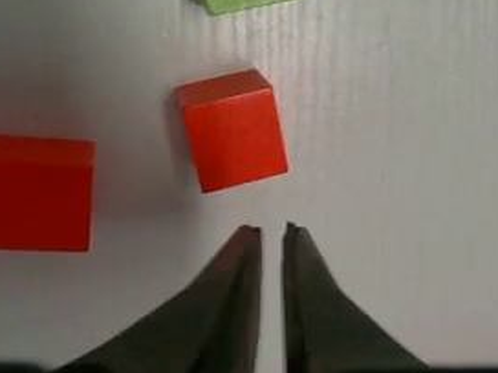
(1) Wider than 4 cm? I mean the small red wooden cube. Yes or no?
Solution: no
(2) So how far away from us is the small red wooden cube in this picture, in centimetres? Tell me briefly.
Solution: 19.1 cm from the camera.
